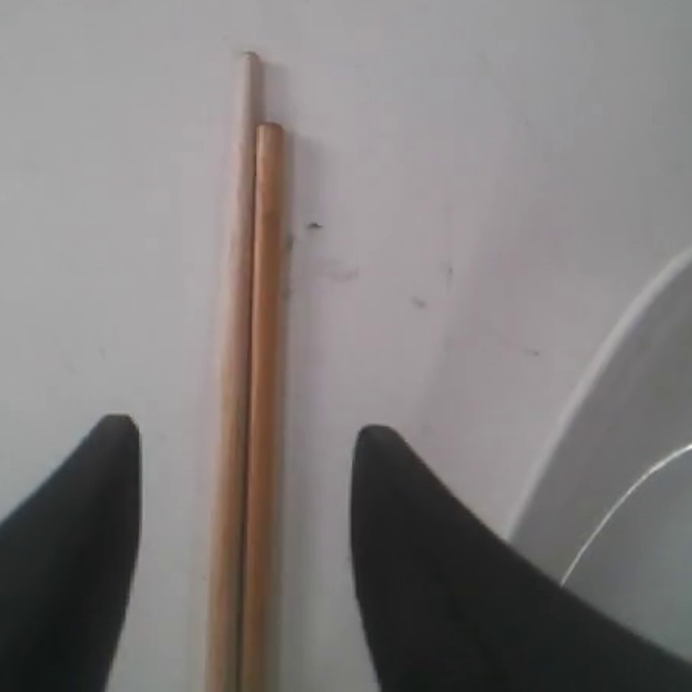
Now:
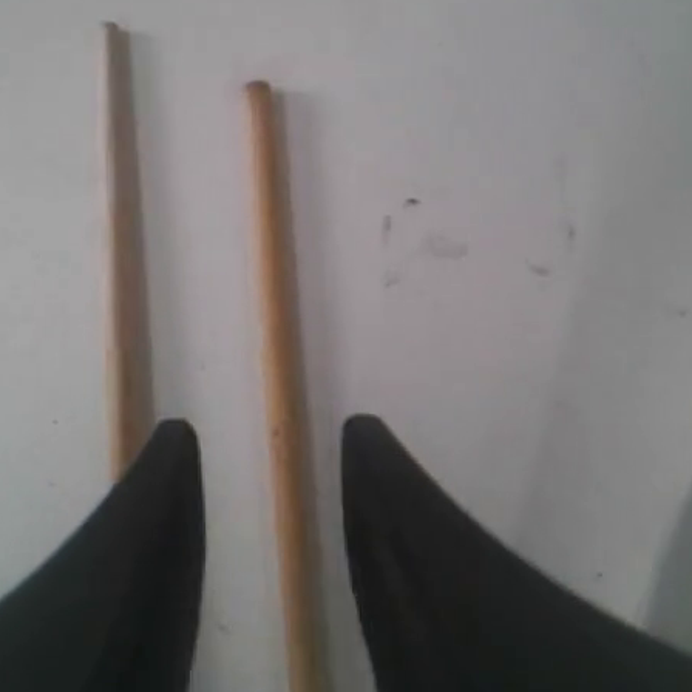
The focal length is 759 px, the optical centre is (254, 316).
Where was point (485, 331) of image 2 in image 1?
[384, 347]
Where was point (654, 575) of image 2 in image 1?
hidden
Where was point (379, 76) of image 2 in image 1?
[300, 113]
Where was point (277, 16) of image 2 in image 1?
[211, 53]
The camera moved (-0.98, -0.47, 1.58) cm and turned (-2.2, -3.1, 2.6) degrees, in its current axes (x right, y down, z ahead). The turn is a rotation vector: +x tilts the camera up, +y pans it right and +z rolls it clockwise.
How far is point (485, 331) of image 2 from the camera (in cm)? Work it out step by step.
In image 1: (384, 347)
Lens distortion: small
Without the rotation = (384, 347) rotated by (2.2, 3.1, -2.6) degrees = (427, 311)
Parallax in x = 427 − 485 = -58 px
Pixels from centre = 427 − 254 = 173 px
Depth = (focal length × move right − pixels from centre × move ahead) / parallax = (759 × (-0.98) − 173 × 1.58) / (-58) = (-743.82 − 273.34) / (-58) = -1017.16 / (-58) = 17.5 cm
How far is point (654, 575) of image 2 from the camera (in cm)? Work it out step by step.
In image 1: hidden, so can't triangulate
Depth by eye ≈ 16.7 cm
